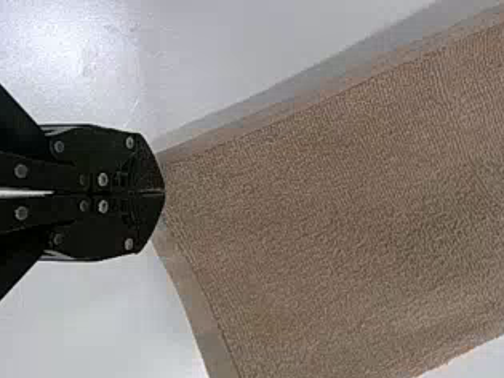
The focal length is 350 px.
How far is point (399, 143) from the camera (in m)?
0.220
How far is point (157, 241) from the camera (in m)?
0.221
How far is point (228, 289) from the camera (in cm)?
22.0
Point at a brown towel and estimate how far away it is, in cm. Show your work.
Position in the image: (389, 217)
Opposite edges: (361, 69), (478, 343)
Apparent size = sqrt((478 - 361)^2 + (343 - 69)^2) = 298 px
Real size ≈ 19.3 cm
Depth = focal length * real size / apparent size = 350 * 19.3 / 298 = 22.7 cm
